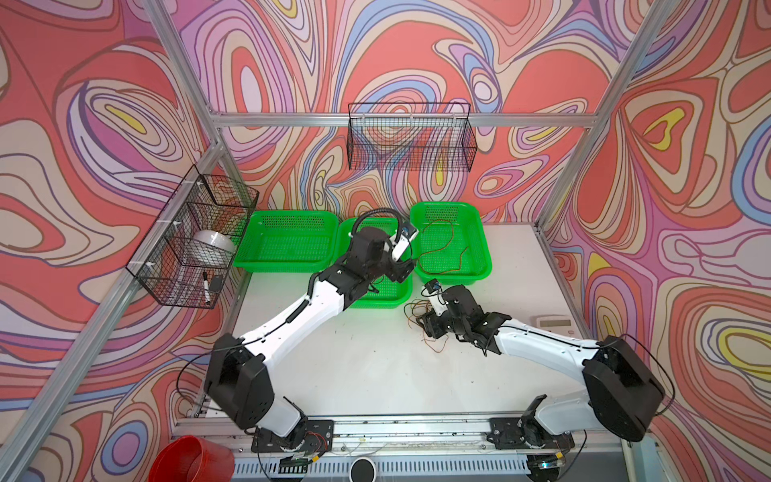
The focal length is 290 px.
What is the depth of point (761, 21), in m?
0.54
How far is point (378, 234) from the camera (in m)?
0.61
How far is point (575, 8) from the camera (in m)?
0.75
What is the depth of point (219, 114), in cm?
89.3
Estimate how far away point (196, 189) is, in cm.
80.9
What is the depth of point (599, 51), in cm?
81.5
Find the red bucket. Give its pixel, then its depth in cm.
(200, 456), 59.4 cm
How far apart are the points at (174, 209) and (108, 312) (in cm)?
29.0
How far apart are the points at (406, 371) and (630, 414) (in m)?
0.53
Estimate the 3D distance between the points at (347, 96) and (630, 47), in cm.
78.8
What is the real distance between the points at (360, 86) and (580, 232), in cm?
88.3
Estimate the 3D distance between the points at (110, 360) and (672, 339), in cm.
123.4
